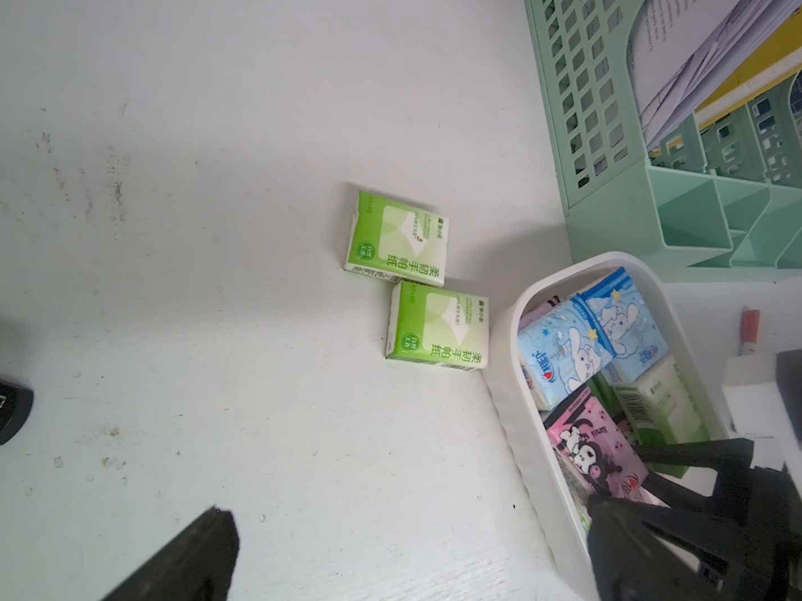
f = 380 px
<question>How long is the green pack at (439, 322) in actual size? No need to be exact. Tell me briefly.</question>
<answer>Probably 8 cm.</answer>
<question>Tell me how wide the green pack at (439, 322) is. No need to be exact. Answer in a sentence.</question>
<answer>I'd put it at 5 cm.</answer>
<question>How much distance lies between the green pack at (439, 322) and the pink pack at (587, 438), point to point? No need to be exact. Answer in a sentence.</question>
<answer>It comes to 13 cm.</answer>
